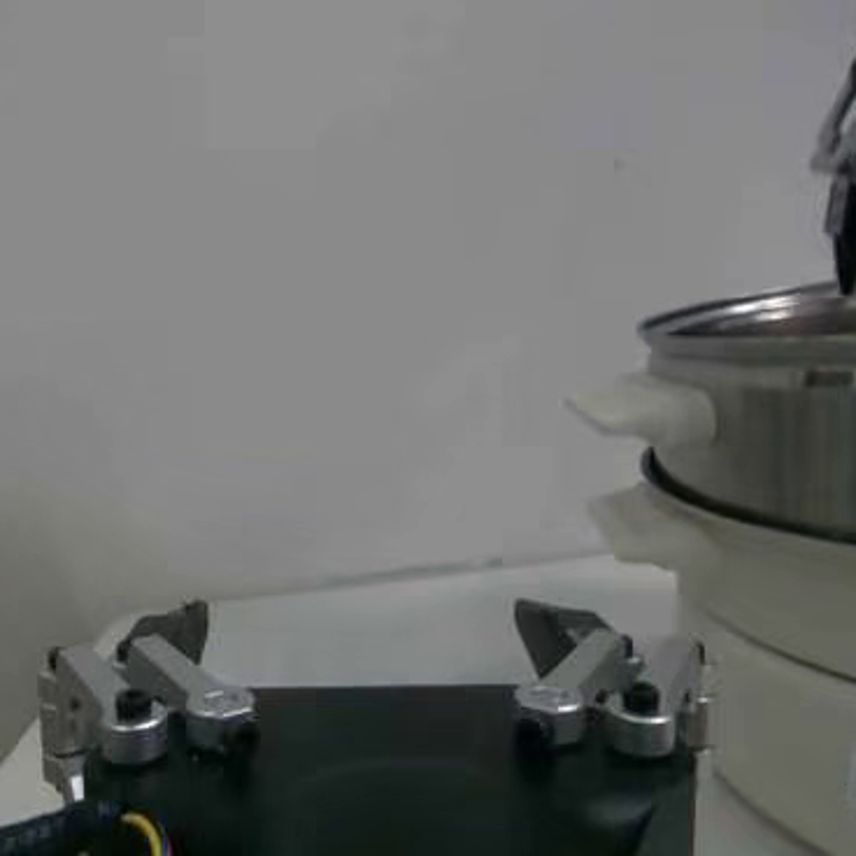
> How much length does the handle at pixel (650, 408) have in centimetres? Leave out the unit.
5.9
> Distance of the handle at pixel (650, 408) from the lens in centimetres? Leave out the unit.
32.2
